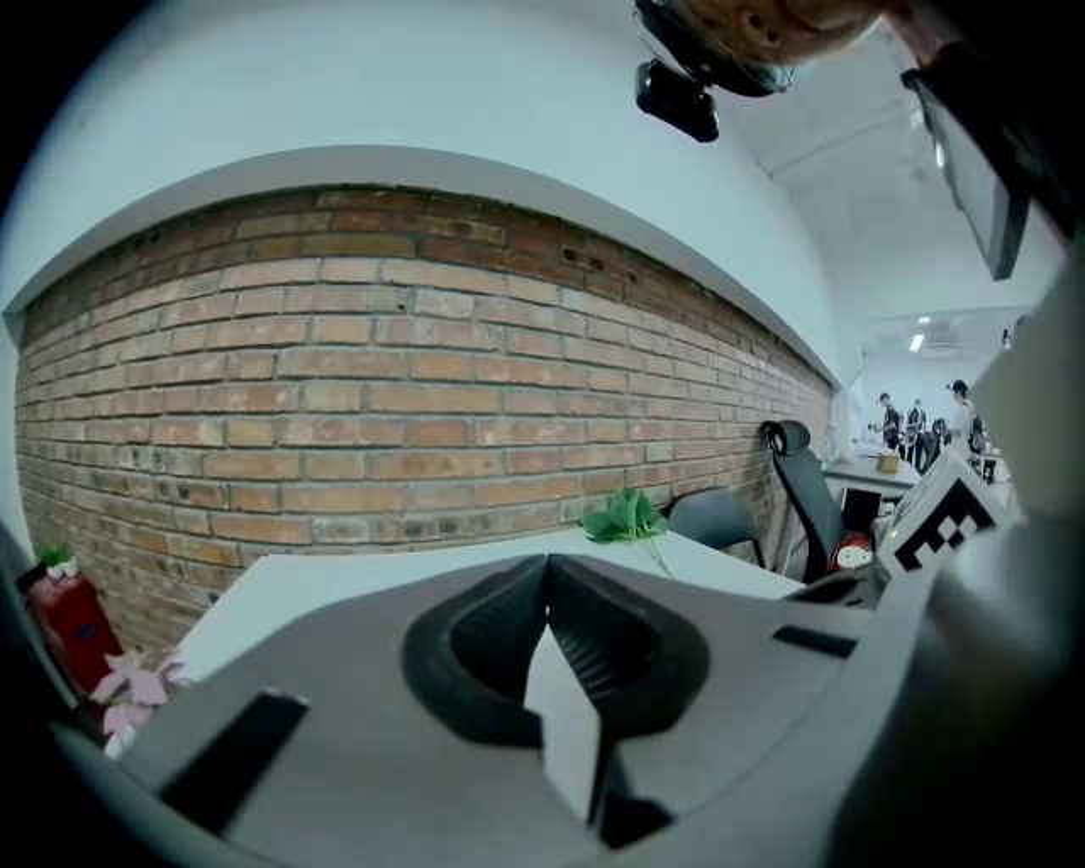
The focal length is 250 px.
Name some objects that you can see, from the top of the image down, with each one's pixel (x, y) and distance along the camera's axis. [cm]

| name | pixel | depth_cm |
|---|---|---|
| green leafy plant | [629, 516] | 44.7 |
| black office chair | [714, 517] | 63.5 |

